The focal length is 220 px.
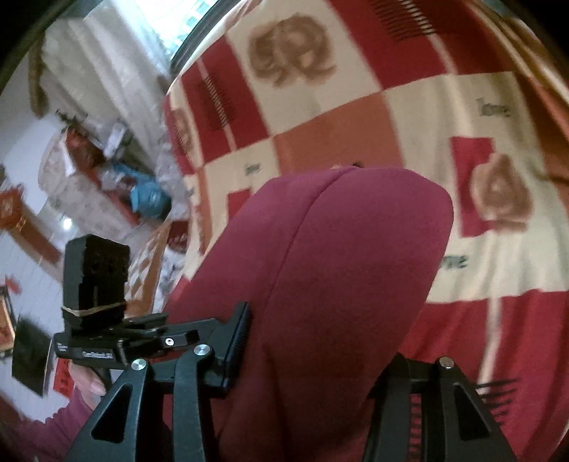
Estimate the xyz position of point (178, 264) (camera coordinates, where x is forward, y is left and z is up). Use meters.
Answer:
(0.654, 0.350, -0.041)

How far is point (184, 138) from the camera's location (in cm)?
57.8

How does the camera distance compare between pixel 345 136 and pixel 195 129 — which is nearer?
pixel 345 136

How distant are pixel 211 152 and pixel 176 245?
13.18 inches

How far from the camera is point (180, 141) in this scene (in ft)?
1.937

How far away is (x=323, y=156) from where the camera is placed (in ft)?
1.225

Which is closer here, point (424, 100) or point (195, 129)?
point (424, 100)

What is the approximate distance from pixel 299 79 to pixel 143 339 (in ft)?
1.453

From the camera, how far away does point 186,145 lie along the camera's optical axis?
58.6cm

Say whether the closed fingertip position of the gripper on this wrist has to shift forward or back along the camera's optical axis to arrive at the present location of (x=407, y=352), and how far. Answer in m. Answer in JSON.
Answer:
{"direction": "forward", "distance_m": 0.033}

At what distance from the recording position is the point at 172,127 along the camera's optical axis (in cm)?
57.1

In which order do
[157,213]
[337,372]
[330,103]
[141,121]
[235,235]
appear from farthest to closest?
[157,213] > [141,121] > [330,103] > [235,235] > [337,372]

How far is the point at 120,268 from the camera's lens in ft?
0.595

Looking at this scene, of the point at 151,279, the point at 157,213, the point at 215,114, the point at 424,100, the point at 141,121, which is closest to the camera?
the point at 424,100

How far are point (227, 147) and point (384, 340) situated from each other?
0.558m

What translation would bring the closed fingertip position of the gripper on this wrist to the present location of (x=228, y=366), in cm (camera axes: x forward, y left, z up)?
(-5.4, 2.4, -0.8)

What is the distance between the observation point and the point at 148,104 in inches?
25.93

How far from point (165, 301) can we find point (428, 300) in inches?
26.28

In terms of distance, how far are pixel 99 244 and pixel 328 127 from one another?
1.231 feet

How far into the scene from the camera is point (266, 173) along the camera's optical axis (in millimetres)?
468

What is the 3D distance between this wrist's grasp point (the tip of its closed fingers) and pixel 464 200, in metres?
0.267

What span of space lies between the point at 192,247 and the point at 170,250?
0.104 meters

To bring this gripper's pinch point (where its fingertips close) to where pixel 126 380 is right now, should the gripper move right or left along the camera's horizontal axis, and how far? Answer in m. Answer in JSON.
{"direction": "left", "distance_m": 0.060}

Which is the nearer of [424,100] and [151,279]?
[424,100]

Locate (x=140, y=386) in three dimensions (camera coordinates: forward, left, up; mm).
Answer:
(54, 51, -47)

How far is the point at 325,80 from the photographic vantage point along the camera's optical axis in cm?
29.2

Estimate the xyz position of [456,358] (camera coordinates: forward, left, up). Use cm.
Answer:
(12.7, -14.1, -8.8)
